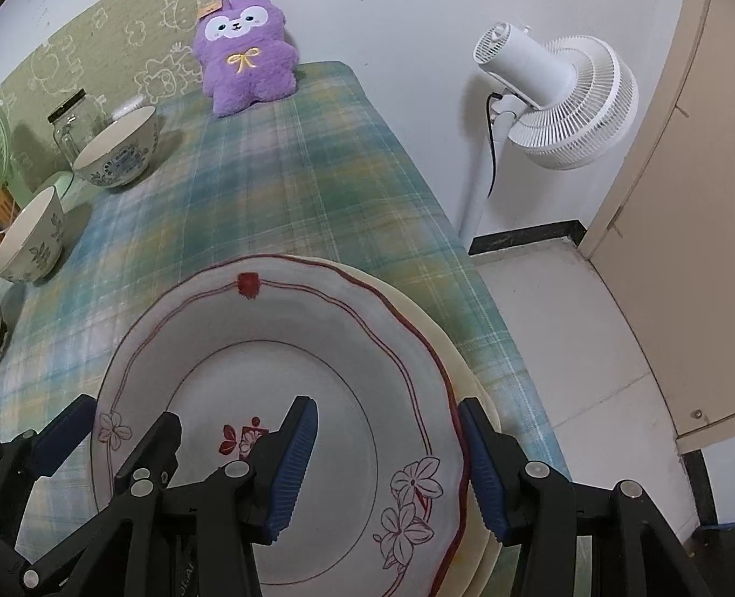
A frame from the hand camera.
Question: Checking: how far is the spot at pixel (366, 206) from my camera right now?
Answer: 9.7 inches

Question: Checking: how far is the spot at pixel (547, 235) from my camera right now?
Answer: 44.1 inches

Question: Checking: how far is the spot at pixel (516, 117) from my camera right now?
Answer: 18.6 inches

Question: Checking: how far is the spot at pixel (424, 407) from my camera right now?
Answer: 4.3 inches

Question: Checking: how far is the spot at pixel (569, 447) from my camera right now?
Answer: 29.4 inches

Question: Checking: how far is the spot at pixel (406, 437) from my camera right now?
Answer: 4.3 inches

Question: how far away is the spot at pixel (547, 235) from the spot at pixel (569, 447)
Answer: 30.4 inches

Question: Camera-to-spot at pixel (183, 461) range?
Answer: 5.1 inches

